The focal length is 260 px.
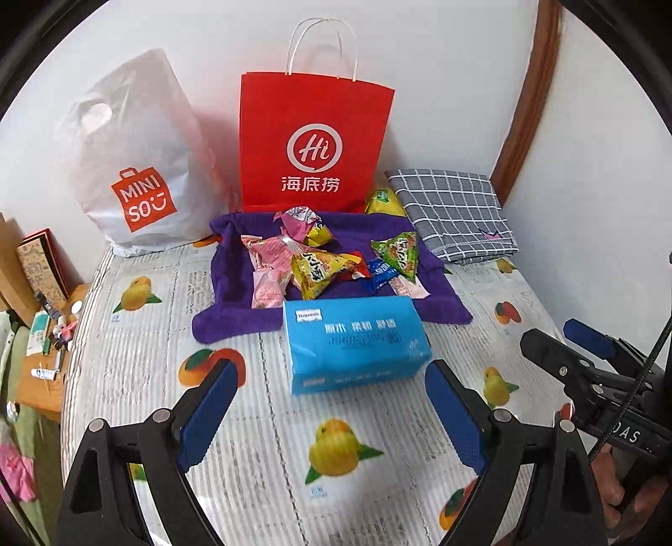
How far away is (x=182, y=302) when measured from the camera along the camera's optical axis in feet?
1.03

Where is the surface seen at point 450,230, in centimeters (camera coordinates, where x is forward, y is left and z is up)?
(47.8, -24.2, 12.5)

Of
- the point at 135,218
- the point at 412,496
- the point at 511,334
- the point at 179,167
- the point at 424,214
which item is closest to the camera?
the point at 412,496

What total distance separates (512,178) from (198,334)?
84.5 centimetres

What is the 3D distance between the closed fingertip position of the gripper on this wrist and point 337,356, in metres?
0.12

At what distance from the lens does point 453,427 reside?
80 mm

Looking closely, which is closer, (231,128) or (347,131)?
(347,131)

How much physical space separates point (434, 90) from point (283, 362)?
605 millimetres

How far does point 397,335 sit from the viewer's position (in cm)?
26.5

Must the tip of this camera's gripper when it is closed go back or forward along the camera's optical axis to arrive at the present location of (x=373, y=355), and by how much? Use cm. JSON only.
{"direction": "forward", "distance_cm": 11.8}

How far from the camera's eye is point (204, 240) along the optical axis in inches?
15.84

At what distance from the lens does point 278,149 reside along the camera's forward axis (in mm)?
336

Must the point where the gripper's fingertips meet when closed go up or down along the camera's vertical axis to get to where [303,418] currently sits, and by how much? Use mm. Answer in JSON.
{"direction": "down", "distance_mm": 99}

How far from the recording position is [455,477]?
214 mm

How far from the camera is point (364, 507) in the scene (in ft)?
0.62

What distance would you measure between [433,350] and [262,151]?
37.6cm

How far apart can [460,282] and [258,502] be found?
458 mm

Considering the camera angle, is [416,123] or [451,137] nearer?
[416,123]

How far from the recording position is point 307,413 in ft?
0.83

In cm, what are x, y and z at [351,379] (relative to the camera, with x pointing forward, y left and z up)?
(25.9, -2.1, -9.1)

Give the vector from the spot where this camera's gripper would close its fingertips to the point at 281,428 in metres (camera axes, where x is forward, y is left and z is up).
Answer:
(0.107, 0.051, -0.106)

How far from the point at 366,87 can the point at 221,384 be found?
0.40 meters

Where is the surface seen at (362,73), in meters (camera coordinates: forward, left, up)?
(0.360, -0.060, 0.419)

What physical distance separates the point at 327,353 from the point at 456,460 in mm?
203

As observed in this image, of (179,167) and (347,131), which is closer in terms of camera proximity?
(179,167)

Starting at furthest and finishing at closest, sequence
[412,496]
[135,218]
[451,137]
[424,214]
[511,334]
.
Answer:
[451,137]
[424,214]
[511,334]
[135,218]
[412,496]

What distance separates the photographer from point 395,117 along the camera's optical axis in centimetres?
44.8
